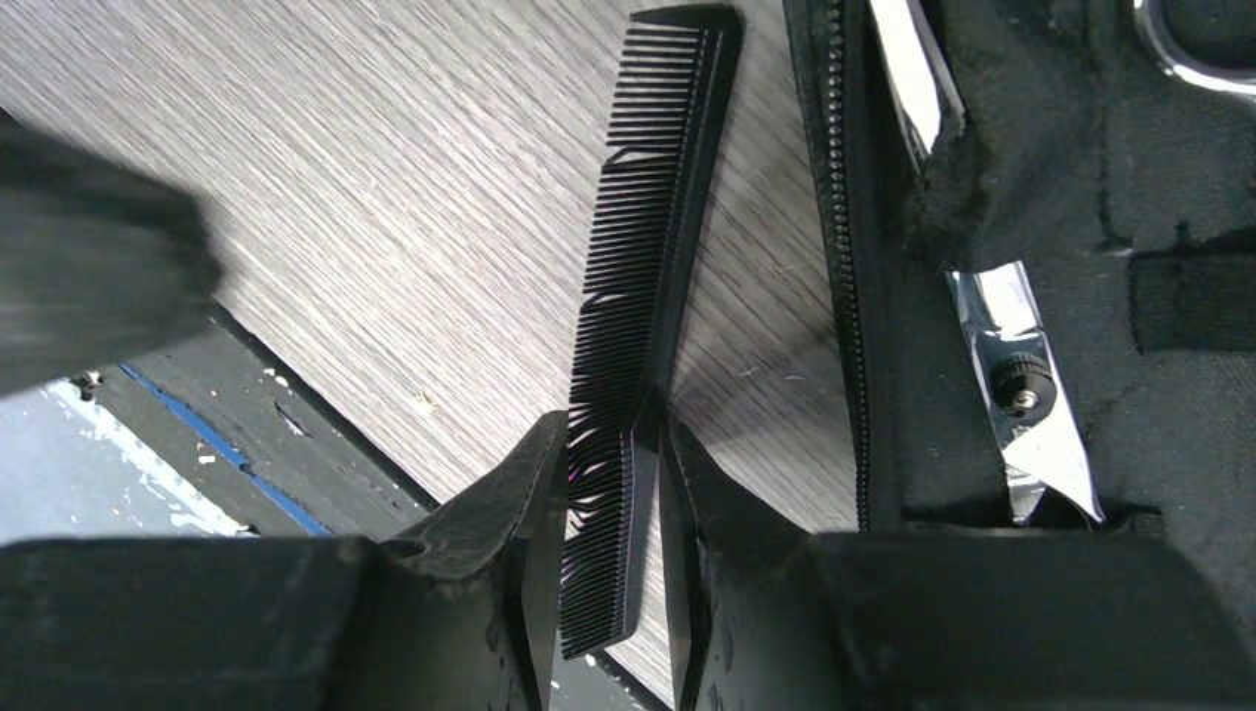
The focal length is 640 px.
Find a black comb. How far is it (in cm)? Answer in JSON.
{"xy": [682, 45], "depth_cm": 10.5}
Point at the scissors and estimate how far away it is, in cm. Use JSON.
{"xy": [996, 307], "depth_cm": 9.7}
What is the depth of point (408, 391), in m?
0.183
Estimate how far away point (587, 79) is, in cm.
11.5
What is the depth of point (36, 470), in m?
0.334
